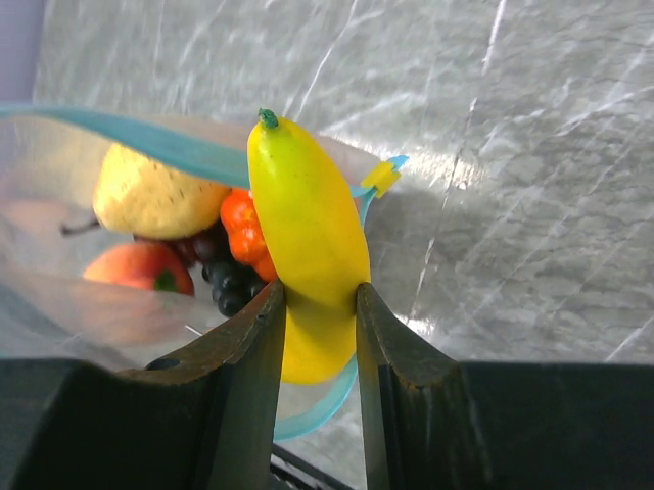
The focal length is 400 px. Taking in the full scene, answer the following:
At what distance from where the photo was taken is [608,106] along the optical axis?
9.70 inches

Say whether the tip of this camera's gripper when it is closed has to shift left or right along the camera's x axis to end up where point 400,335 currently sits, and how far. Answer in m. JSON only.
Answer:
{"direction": "right", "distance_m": 0.021}

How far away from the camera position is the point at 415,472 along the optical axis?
0.151 ft

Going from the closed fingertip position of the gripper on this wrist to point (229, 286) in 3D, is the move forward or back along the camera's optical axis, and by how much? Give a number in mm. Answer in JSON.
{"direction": "forward", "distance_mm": 117}

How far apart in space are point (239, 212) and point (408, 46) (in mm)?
179

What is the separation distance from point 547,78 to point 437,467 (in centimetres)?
28.8

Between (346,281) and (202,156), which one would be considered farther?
(202,156)

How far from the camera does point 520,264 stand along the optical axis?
0.27 meters

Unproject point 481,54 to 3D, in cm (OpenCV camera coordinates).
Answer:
(10.1, -13.0, 27.5)

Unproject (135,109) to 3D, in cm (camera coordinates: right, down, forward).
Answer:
(-20.5, -13.7, 41.0)

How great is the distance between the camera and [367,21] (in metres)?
0.31

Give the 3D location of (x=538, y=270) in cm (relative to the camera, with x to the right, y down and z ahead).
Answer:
(13.5, 1.8, 26.5)

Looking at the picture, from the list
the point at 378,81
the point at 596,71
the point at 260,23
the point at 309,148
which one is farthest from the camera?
the point at 260,23

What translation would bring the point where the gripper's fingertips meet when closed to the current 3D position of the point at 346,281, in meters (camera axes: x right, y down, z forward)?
(0.009, -0.005, -0.011)

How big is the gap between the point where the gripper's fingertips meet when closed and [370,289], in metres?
0.02

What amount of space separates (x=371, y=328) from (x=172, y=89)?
376mm

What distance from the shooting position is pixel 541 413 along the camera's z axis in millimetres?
31

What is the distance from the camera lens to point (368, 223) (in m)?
0.31

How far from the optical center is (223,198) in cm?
24.6

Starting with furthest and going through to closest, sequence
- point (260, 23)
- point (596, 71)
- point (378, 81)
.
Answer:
point (260, 23) > point (378, 81) > point (596, 71)

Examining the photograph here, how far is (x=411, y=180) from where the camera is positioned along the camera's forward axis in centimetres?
29.7

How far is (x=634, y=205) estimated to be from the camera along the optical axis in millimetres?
242

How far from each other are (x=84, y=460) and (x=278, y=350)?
0.272 ft

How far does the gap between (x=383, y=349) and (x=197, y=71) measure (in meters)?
0.37

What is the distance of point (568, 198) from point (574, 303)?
0.07 m

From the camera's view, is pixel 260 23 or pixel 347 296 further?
pixel 260 23
